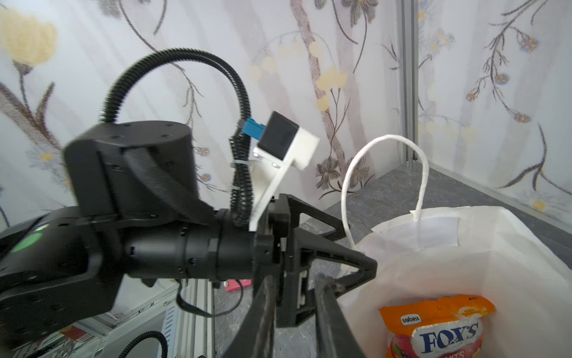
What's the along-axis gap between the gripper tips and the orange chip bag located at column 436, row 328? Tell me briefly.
Roughly 6.7 cm ahead of the tips.
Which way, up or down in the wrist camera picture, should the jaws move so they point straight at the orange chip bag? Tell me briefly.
Down from the camera's view.
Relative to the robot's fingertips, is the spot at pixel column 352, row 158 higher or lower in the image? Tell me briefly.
The spot at pixel column 352, row 158 is higher in the image.
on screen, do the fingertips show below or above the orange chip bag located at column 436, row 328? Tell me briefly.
In the picture, the fingertips are above the orange chip bag located at column 436, row 328.
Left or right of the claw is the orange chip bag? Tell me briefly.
From what I can see, right.
